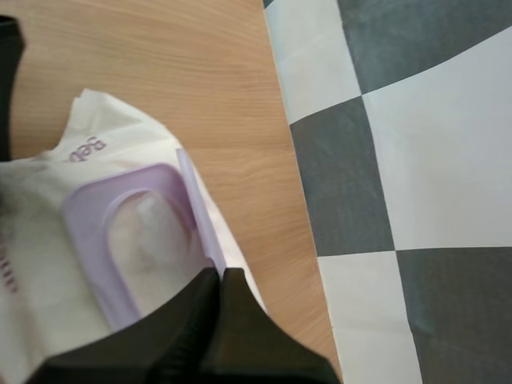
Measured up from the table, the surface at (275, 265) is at 0 millimeters.
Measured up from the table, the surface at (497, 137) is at 183 millimeters.
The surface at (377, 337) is 50 millimeters above the table.
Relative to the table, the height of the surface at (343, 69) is 75 millimeters.
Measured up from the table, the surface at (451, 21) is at 170 millimeters.
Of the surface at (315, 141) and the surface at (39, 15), the surface at (39, 15) is lower.
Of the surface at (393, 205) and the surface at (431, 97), the surface at (393, 205) is lower.
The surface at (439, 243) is 127 millimeters above the table.
